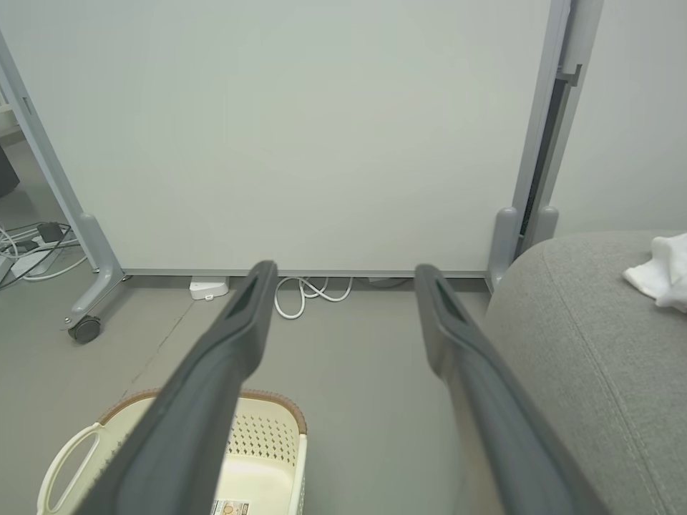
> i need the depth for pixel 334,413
about 24 in
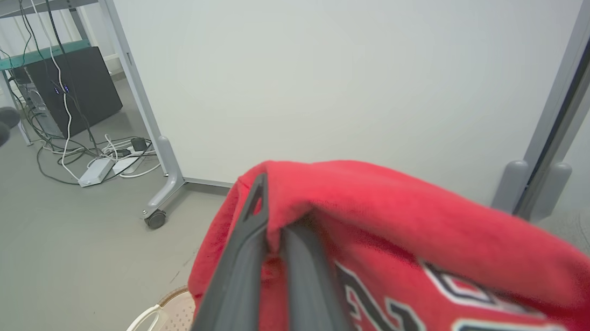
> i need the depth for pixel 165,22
about 24 in
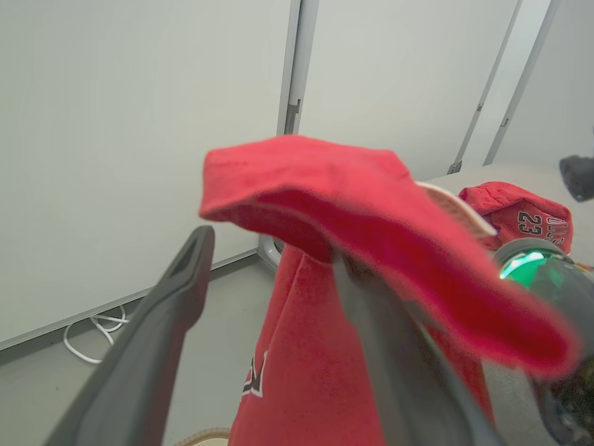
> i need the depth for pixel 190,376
about 25 in
